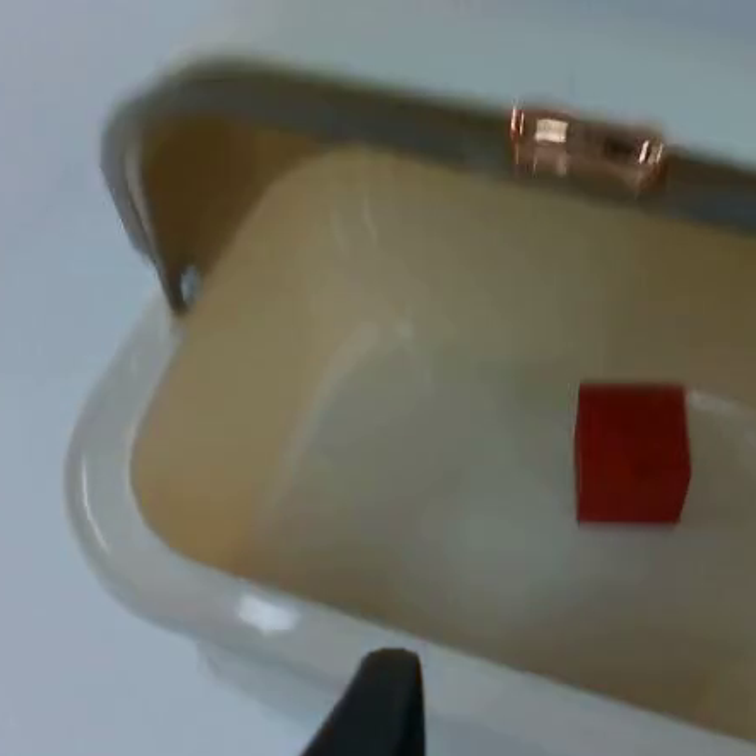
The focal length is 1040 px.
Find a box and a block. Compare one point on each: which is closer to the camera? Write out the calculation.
Box: at (112, 512), depth ≈ 37.6 cm
Block: at (630, 450), depth ≈ 46.9 cm
Depths: 37.6 < 46.9
Closer: box
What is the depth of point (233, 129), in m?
0.415
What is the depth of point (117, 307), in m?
0.599
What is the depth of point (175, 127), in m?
0.368
